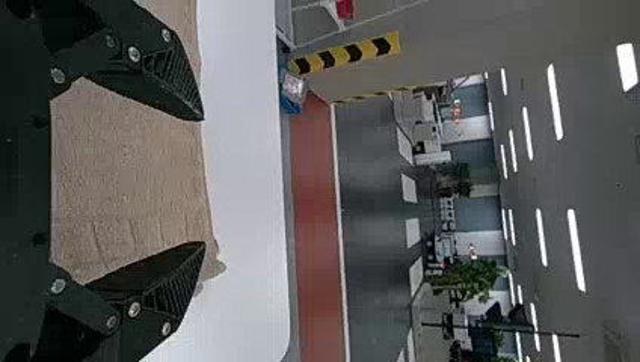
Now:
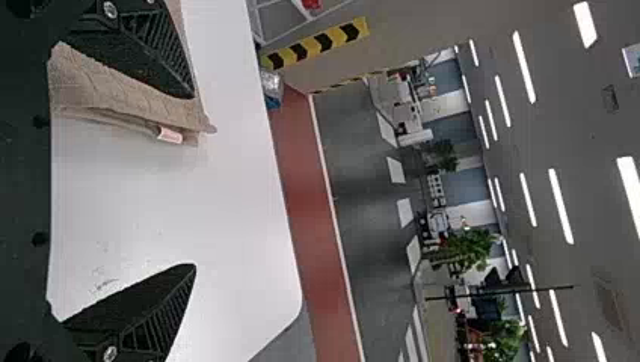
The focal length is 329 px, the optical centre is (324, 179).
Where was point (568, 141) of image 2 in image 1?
[592, 183]
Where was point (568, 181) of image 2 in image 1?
[585, 226]
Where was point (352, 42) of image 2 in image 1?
[382, 57]
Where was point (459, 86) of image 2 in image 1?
[484, 112]
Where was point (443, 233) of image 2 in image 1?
[448, 258]
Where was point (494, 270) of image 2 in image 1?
[496, 305]
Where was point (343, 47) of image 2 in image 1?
[372, 60]
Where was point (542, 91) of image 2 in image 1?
[570, 129]
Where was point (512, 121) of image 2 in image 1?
[535, 155]
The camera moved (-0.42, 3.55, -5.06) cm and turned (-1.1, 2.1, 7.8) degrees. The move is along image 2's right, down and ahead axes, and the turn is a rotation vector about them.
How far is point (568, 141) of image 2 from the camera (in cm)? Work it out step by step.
In image 1: (592, 183)
Lens distortion: small
Corrected for the turn = (592, 183) rotated by (1.1, -2.1, -7.8) degrees = (571, 142)
Shift in x = 571 − 568 = 3 px, too small to triangulate
Depth ≈ 454.7 cm
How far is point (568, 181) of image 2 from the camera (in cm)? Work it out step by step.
In image 1: (585, 226)
Lens distortion: small
Corrected for the turn = (585, 226) rotated by (1.1, -2.1, -7.8) degrees = (569, 184)
Shift in y = 184 − 181 = 3 px, too small to triangulate
Depth ≈ 489.4 cm
